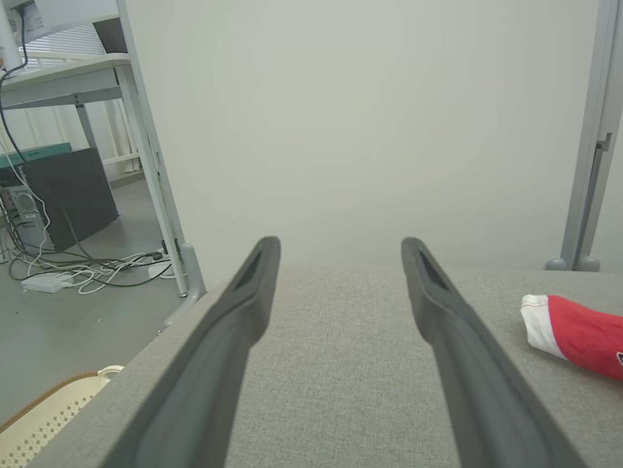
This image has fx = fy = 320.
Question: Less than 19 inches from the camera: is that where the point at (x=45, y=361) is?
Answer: No.

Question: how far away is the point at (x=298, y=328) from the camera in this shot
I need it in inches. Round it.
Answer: 14

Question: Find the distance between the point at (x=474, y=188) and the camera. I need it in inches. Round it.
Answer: 25

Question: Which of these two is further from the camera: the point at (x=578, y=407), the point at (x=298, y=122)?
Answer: point at (x=298, y=122)

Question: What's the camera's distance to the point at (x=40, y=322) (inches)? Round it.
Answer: 47

